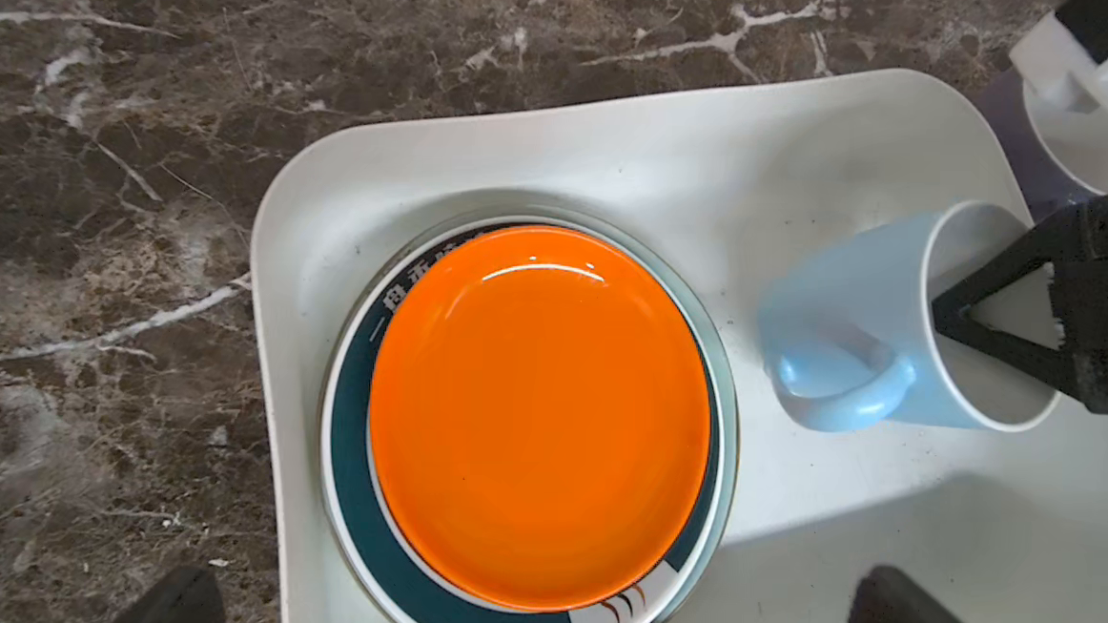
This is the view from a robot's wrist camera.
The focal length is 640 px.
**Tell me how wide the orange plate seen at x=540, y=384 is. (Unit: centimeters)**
Probably around 15.1 centimeters.

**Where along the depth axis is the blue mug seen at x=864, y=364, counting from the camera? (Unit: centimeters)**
About 27.0 centimeters from the camera.

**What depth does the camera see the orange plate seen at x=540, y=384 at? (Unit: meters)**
0.294 meters from the camera.

